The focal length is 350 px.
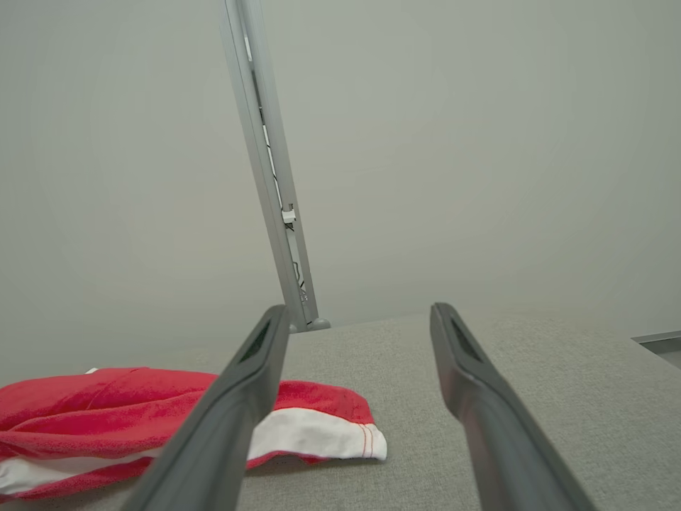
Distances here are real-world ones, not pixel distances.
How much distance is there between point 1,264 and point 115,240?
0.239 meters

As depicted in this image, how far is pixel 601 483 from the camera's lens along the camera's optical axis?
21.5cm

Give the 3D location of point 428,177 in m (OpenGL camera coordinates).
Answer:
(0.172, 0.150, -0.681)

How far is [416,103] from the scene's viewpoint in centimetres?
63.6

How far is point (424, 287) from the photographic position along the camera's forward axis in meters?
0.762

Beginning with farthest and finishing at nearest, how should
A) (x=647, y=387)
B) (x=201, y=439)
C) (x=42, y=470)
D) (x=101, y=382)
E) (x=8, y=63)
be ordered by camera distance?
(x=8, y=63) → (x=101, y=382) → (x=647, y=387) → (x=42, y=470) → (x=201, y=439)

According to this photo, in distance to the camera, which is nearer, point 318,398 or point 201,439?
point 201,439

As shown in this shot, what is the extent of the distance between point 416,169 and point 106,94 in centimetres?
57.0

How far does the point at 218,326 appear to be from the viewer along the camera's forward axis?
0.773 metres

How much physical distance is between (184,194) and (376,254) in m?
0.394

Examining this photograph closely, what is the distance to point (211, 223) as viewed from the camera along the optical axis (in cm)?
70.3

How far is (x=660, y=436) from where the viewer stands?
23.7cm

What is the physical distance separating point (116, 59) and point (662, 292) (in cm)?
118.2

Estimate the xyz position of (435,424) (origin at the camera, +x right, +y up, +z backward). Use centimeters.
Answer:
(7.9, -14.0, -28.9)

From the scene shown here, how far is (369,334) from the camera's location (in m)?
0.451

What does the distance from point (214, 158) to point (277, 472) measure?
0.558 meters

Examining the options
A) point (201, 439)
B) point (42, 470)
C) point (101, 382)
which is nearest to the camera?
point (201, 439)

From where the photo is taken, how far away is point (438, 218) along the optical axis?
709mm

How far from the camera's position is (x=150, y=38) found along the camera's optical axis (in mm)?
599

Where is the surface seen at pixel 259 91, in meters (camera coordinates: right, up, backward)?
(-0.144, 0.293, -0.637)

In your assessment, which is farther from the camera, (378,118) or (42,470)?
(378,118)

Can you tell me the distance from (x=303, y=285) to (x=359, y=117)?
1.169 ft
